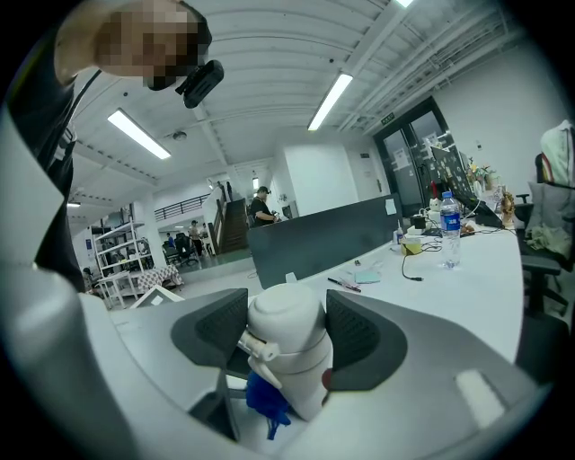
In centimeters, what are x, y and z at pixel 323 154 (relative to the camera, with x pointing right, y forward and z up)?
(75.4, 261.2, 147.2)

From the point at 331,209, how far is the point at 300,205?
202.0 cm

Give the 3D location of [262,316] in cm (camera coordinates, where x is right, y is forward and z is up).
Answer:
(-1.6, 7.9, -6.0)

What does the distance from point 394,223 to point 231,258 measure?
11.364 ft

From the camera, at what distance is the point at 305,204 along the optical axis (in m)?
2.540

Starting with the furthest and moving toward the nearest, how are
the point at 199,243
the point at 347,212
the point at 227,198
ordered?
the point at 227,198 > the point at 199,243 > the point at 347,212

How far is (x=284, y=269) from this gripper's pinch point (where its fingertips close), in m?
0.404

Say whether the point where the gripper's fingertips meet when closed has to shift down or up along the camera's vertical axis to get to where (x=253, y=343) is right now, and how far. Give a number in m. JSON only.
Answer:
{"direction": "down", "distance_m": 0.030}

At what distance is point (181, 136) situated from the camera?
4.669 ft

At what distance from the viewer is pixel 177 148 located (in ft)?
6.685

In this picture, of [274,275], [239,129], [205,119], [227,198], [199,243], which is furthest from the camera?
[227,198]

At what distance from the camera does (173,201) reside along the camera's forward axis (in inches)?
144.74

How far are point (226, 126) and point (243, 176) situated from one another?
202.2 cm

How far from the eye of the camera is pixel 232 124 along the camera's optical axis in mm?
1982

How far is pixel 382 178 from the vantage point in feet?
9.697

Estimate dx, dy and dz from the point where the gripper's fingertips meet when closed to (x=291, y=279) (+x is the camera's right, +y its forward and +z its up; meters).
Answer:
(0.021, 0.388, -0.153)

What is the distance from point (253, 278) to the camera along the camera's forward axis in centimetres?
243.9

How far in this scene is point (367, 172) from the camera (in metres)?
2.860

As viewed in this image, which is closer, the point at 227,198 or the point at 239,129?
the point at 239,129

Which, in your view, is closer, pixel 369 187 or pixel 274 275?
pixel 274 275

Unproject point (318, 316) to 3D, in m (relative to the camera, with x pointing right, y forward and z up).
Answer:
(0.021, 0.081, -0.062)

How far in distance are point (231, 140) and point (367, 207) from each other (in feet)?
9.584

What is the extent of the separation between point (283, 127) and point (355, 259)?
2.891 metres

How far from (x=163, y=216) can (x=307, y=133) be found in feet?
16.836

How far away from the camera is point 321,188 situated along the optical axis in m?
2.591

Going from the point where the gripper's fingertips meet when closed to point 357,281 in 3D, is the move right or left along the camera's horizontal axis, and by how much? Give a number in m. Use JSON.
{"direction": "right", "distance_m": 0.238}

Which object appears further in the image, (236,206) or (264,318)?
(236,206)
